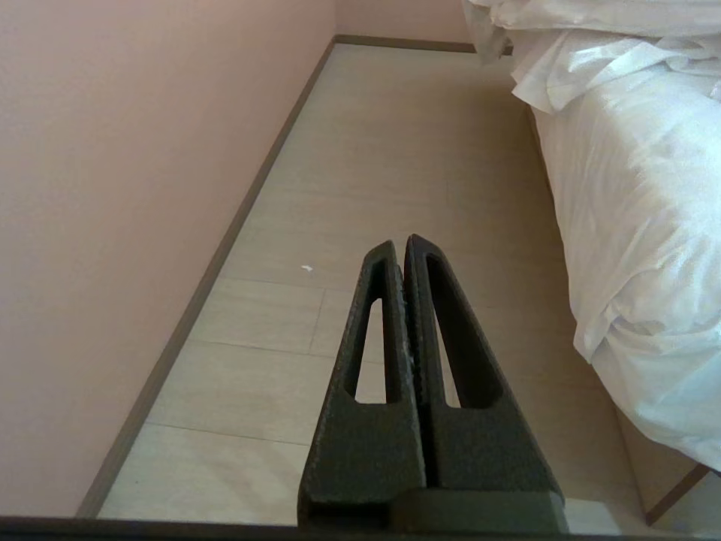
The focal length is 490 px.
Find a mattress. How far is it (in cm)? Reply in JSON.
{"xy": [692, 177], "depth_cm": 48.9}
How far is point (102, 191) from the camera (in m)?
0.677
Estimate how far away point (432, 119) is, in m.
1.669
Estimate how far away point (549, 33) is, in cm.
95.4
